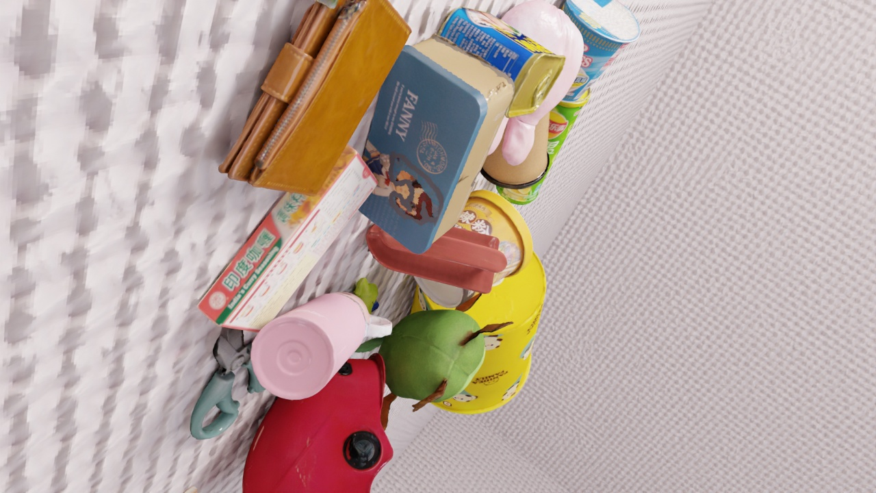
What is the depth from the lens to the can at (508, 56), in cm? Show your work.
Opposite edges: (438, 30), (547, 93)
True span across the view ≈ 10.6 cm
Span in the image = sqrt((547 - 438)^2 + (93 - 30)^2) = 126 px
Focal length ≈ 630 px
Depth = focal length * true span / span in the image = 630 * 10.6 / 126 = 53.0 cm
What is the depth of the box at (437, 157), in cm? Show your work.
Opposite edges: (465, 51), (384, 231)
True span across the view ≈ 15.9 cm
Span in the image = sqrt((465 - 384)^2 + (231 - 51)^2) = 197 px
Depth = focal length * true span / span in the image = 630 * 15.9 / 197 = 50.8 cm
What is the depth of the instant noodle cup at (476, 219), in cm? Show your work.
Opposite edges: (512, 204), (444, 307)
True span across the view ≈ 15.1 cm
Span in the image = sqrt((512 - 444)^2 + (307 - 204)^2) = 123 px
Depth = focal length * true span / span in the image = 630 * 15.1 / 123 = 77.3 cm
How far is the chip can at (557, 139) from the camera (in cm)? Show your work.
Opposite edges: (591, 89), (509, 202)
True span across the view ≈ 20.7 cm
Span in the image = sqrt((591 - 509)^2 + (202 - 89)^2) = 140 px
Depth = focal length * true span / span in the image = 630 * 20.7 / 140 = 93.2 cm
